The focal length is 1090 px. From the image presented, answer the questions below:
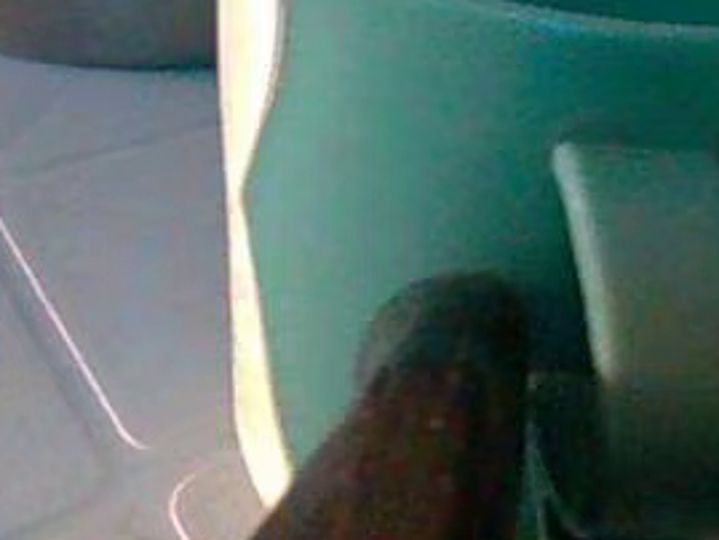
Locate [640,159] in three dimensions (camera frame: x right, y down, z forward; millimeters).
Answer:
(24, -10, 91)

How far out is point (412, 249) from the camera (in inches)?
4.19

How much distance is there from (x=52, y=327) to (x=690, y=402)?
15.2 centimetres

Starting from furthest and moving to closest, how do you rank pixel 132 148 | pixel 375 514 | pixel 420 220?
1. pixel 132 148
2. pixel 420 220
3. pixel 375 514

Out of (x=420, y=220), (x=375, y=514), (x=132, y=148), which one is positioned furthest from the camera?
(x=132, y=148)

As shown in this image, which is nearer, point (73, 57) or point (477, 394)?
point (477, 394)

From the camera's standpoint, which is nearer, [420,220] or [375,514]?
[375,514]

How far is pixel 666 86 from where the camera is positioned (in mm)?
91

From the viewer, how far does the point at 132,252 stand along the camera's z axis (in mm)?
228

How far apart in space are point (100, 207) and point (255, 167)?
128 millimetres

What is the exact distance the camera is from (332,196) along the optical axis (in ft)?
0.366

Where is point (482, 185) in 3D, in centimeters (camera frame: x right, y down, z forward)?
(1.1, -0.8, 9.9)

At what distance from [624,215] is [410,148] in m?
0.025

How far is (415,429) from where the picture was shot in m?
0.070

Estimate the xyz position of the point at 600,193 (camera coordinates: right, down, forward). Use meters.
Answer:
(0.020, -0.006, 0.087)

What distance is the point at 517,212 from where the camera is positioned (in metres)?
0.098

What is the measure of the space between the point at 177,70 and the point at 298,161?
20.4 centimetres

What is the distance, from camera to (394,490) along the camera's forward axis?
0.066m

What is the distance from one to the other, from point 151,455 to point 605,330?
0.114m

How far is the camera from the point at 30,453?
0.578 ft

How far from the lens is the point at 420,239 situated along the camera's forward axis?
10.5 centimetres
